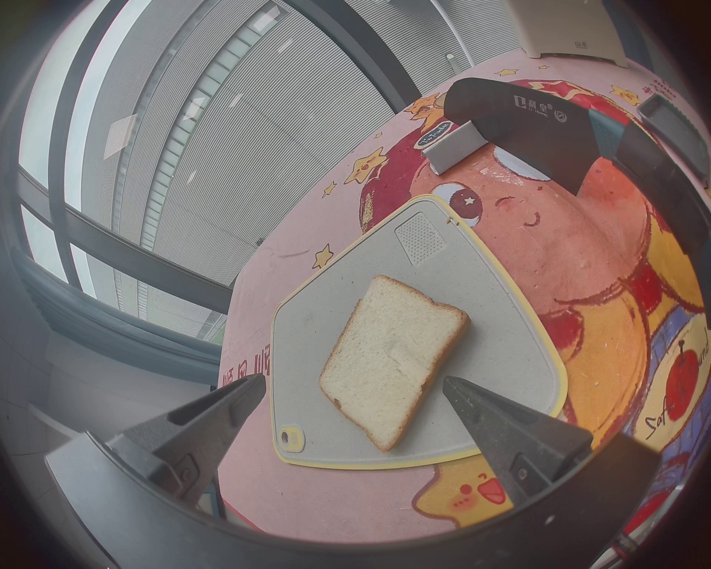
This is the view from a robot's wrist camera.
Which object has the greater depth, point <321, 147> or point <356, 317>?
Point <321, 147>
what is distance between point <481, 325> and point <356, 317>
Approximately 8.5 cm
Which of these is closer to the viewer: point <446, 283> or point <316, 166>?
Point <446, 283>
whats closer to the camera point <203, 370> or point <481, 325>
Point <481, 325>
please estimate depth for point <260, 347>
Approximately 25.4 cm
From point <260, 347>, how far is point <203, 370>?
Approximately 187.1 cm
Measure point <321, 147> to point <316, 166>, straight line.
Approximately 7.8 cm
